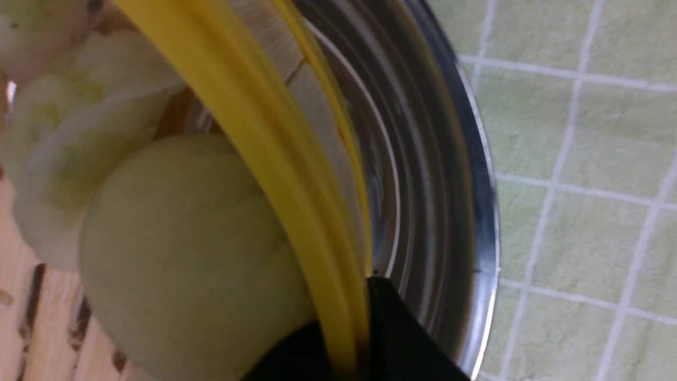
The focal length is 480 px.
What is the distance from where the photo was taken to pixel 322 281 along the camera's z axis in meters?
0.09

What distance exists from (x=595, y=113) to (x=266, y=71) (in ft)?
0.48

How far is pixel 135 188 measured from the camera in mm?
92

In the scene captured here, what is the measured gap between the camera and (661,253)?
192 millimetres

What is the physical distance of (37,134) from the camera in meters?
0.11

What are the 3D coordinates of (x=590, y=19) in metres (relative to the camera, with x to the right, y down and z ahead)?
(0.089, -0.063, 0.171)

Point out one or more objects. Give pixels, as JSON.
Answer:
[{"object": "pot wall", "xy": [439, 211]}]

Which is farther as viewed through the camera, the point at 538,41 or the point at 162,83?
the point at 538,41

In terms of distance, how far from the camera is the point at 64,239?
112 mm

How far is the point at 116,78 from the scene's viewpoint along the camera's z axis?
10.5cm

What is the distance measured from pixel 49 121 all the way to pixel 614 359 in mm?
226

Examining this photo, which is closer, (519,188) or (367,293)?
(367,293)

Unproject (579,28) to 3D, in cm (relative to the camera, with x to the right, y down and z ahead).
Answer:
(8.5, -6.0, 17.1)

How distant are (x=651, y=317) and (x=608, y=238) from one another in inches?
1.56

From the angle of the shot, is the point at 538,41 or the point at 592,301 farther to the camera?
the point at 592,301

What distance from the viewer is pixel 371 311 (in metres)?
0.10

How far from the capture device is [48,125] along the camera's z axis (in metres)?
0.11
